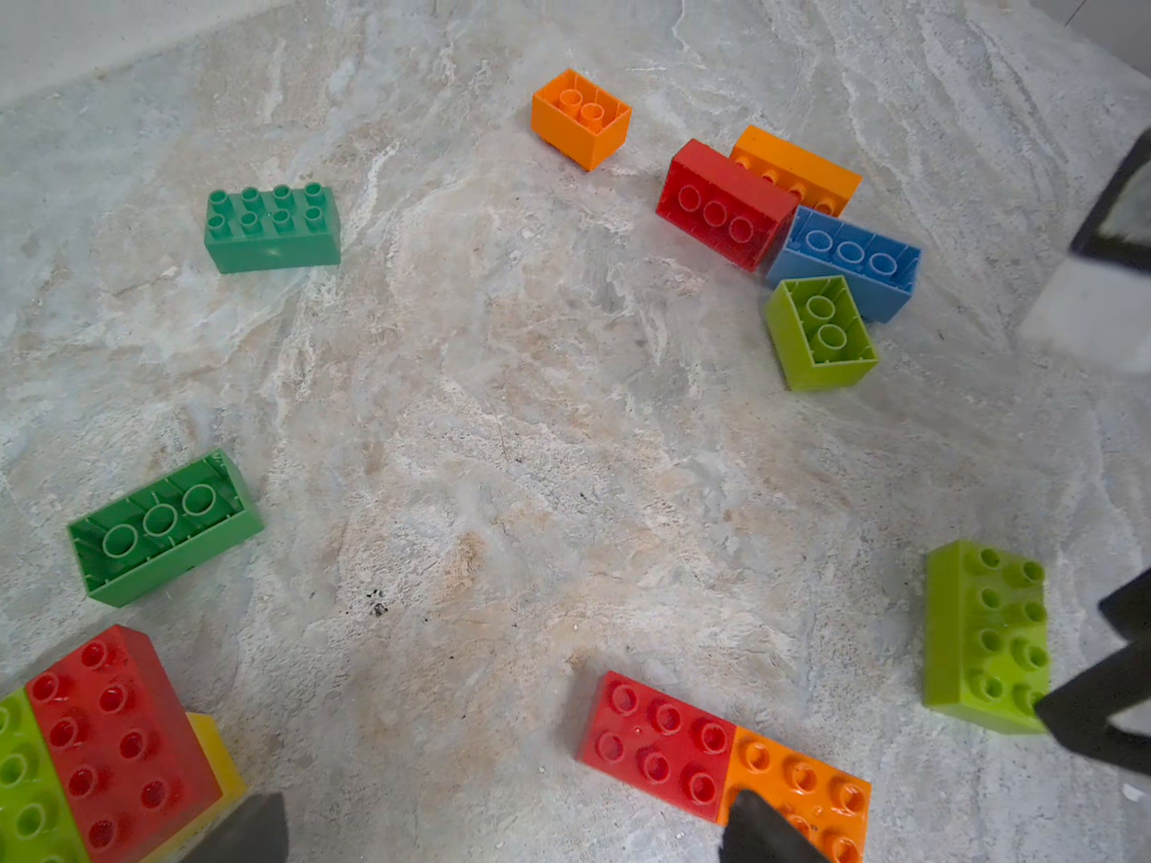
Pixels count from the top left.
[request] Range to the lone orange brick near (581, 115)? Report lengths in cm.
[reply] roughly 30cm
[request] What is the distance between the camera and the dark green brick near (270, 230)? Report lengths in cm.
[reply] roughly 27cm
